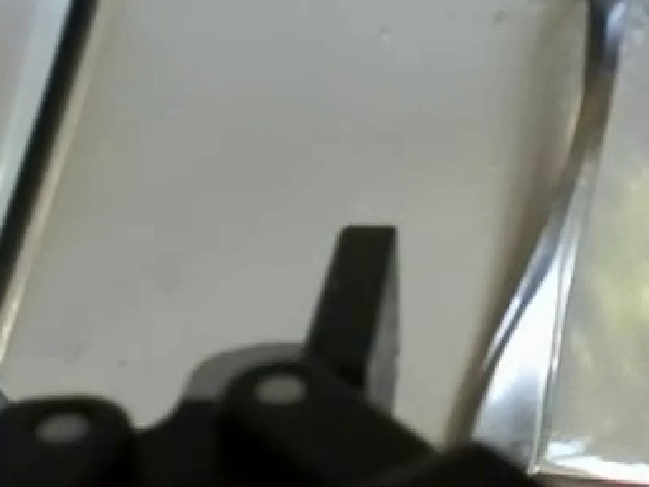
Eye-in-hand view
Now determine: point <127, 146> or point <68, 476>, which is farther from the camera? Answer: Point <127, 146>.
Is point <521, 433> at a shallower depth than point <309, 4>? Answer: No.
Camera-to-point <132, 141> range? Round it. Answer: 7 inches.
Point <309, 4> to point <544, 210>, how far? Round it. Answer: 2 inches.
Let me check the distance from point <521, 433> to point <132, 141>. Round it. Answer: 4 inches.
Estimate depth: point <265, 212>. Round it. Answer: 8 inches.
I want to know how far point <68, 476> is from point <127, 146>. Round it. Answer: 3 inches.
